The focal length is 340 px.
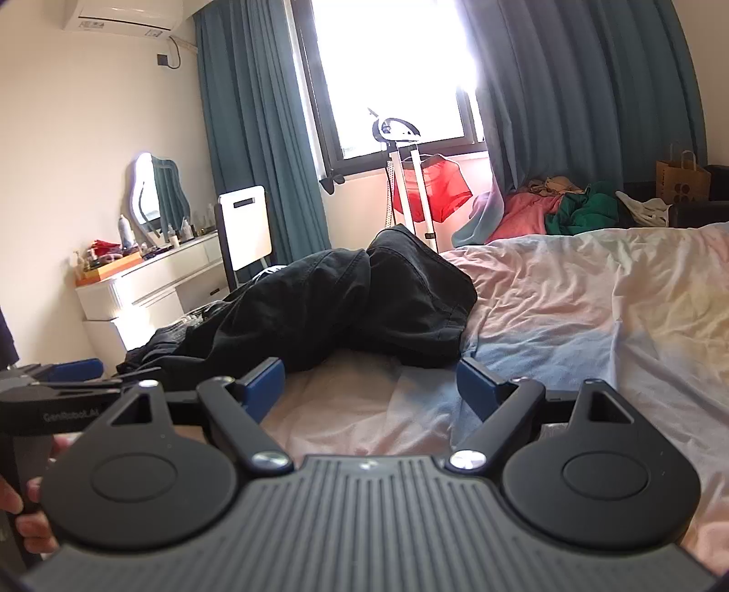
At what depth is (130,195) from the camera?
1.50 m

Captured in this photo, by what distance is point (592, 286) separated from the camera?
514 mm

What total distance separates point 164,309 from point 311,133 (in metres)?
1.37

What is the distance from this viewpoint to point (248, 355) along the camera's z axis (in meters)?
0.44

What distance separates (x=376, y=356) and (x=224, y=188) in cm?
213.7

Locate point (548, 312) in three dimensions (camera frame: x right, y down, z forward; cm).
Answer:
(27.9, 4.4, 48.6)

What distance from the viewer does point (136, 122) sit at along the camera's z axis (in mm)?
1516

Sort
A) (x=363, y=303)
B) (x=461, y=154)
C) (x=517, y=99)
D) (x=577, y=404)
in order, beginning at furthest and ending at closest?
(x=461, y=154)
(x=517, y=99)
(x=363, y=303)
(x=577, y=404)

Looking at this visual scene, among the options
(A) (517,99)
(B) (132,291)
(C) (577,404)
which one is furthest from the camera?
(A) (517,99)

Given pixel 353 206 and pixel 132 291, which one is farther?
pixel 353 206

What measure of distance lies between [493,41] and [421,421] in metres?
1.83

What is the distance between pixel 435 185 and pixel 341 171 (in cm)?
77.9

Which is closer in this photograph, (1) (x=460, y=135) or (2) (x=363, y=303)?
(2) (x=363, y=303)

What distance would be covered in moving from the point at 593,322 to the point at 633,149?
5.339ft

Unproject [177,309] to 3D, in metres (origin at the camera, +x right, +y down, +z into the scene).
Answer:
(-0.913, 0.119, 1.407)

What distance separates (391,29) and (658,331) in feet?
7.18

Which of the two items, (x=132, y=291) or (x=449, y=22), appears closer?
(x=132, y=291)

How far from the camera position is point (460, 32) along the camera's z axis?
136.4 cm

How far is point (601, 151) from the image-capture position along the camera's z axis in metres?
1.41

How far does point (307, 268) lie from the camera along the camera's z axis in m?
0.51

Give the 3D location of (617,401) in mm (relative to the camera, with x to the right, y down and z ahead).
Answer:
(64, 31, 68)

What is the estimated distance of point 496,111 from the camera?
1437 mm

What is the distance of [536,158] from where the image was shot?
1.57 m
